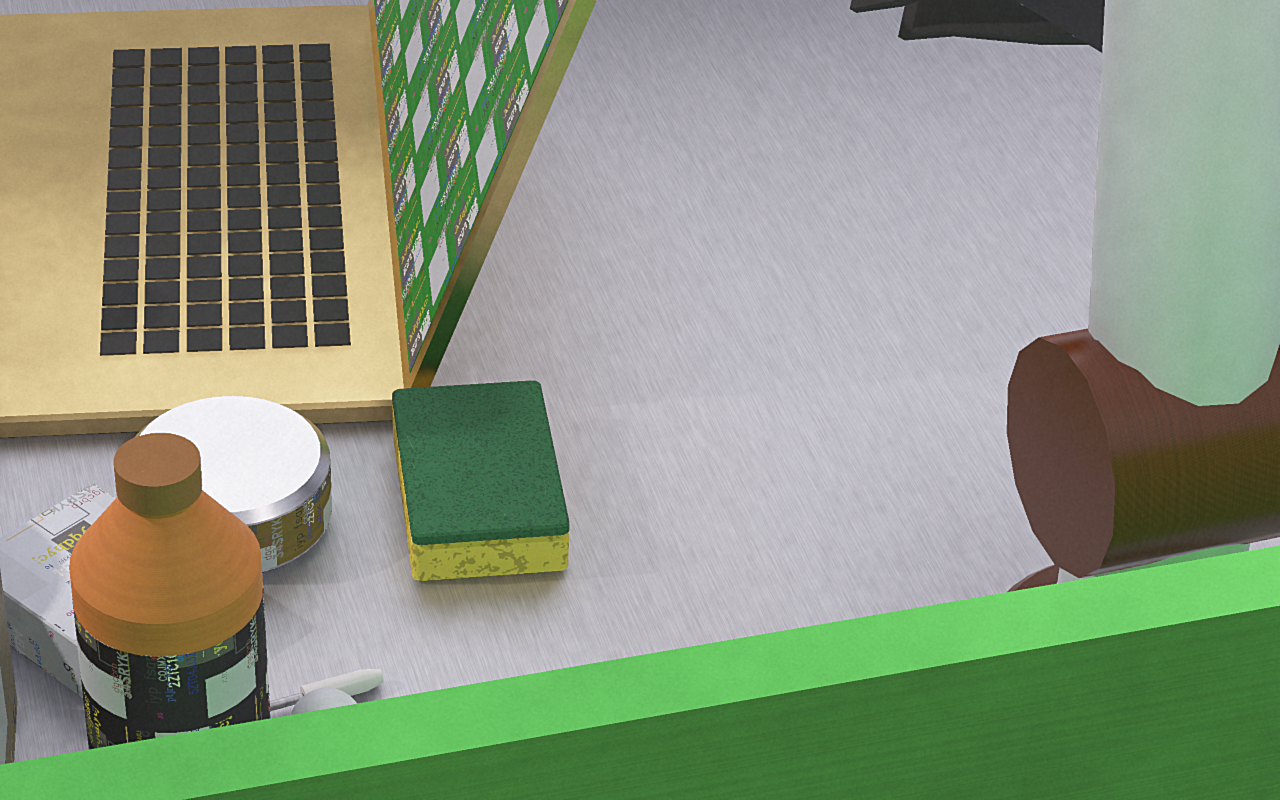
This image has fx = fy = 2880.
depth diff the sponge @ (479, 481) - the bottle @ (167, 603) = 7.7 inches
depth diff the laptop @ (255, 199) - point (182, 723) = 13.7 inches
depth diff point (310, 330) - the plug @ (340, 682) = 6.9 inches
Euclidean the bottle @ (167, 603)–the sponge @ (479, 481) = 8.7 inches
more distant of point (1263, 544) / point (240, 670) = point (1263, 544)
